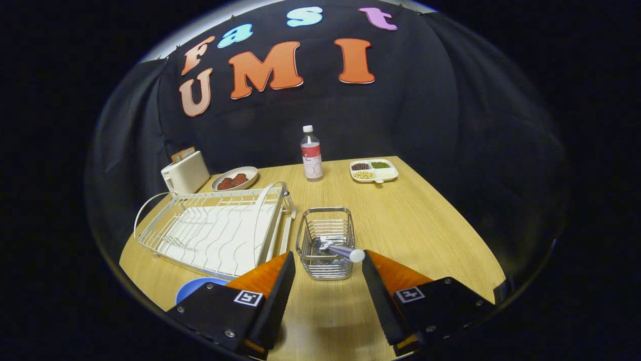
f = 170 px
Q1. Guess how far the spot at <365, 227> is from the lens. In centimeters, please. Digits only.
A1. 30.9

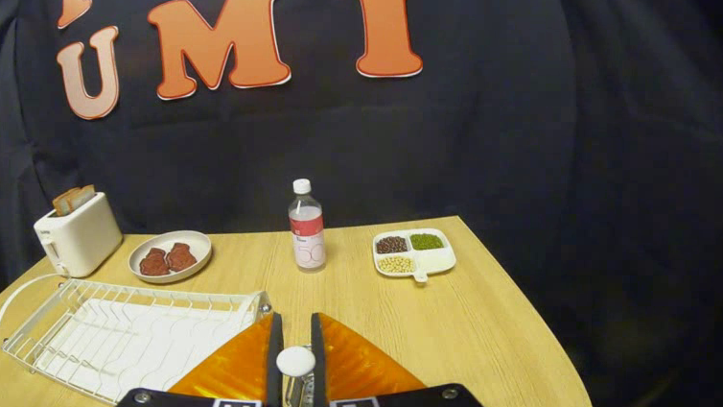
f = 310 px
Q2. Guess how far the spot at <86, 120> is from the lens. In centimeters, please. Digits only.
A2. 61.6

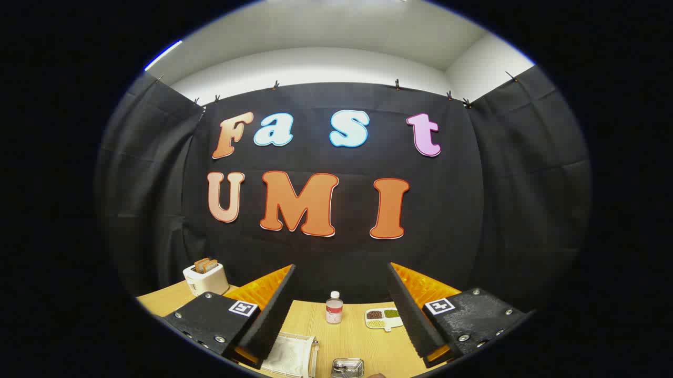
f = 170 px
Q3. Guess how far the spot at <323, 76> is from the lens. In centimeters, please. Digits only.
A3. 83.3

